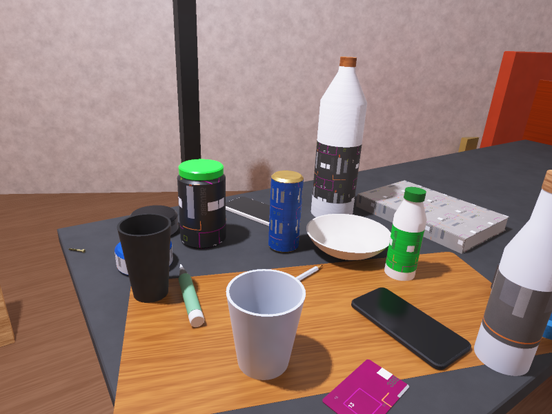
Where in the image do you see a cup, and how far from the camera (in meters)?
(261, 332), 0.394 meters

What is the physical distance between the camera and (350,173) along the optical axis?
2.545 ft

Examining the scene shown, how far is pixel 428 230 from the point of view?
2.471ft

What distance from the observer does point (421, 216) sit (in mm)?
585

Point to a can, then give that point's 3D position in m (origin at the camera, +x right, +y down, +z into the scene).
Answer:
(285,210), at (0.015, 0.006, 0.649)

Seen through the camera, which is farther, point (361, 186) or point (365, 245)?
point (361, 186)

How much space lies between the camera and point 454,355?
0.467 meters

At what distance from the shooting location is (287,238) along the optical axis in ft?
2.196

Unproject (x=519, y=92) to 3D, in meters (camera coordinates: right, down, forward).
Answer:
(1.225, -0.575, 2.011)

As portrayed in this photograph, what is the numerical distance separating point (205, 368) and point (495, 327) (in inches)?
12.87

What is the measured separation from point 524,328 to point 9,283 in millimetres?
2273

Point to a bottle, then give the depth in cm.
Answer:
(406, 236), 59.2 cm

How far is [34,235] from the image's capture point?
247.1cm

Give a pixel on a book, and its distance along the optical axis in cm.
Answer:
[441, 214], 79.4 cm

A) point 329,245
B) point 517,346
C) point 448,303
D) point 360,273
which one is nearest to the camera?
point 517,346

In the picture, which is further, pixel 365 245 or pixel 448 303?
pixel 365 245

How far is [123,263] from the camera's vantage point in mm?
591

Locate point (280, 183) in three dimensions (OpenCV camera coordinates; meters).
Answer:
(0.007, -0.037, 0.633)

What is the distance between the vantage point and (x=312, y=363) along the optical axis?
45.8 centimetres

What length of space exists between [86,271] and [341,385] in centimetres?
41.1

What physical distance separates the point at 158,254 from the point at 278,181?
0.724 ft
